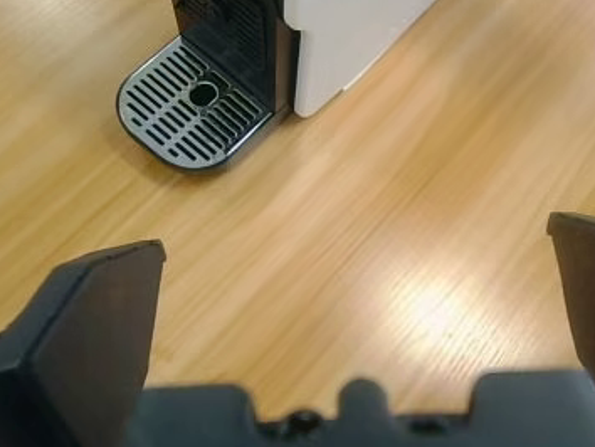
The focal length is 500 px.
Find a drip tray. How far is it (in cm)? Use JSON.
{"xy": [184, 110], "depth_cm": 32.2}
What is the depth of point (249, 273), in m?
0.329
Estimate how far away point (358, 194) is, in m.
0.357
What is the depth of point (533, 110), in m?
0.402
